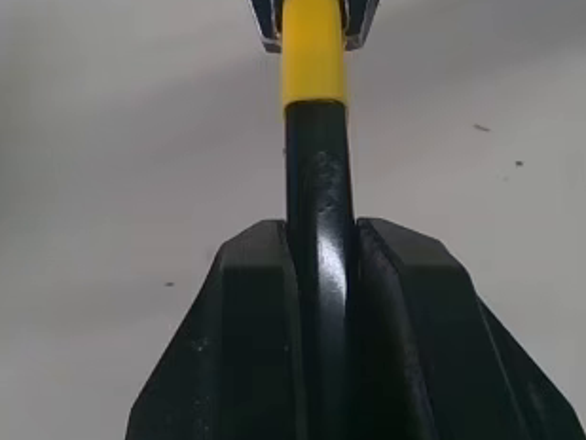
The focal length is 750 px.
As for the surface at <296, 192> and the surface at <141, 423>, the farther away is the surface at <296, 192>.
Ranking the surface at <105, 162> and the surface at <308, 50> by depth, the farther comes out as the surface at <105, 162>.
The distance between the lens and the surface at <228, 323> is 2.8 in.
Between the surface at <296, 192> and the surface at <105, 162>, the distance is 8.0 in.
Of the two, the surface at <558, 25> and the surface at <249, 368>, the farther is the surface at <558, 25>.
Straight-line distance, the surface at <141, 423> to the surface at <308, 50>: 2.6 in.
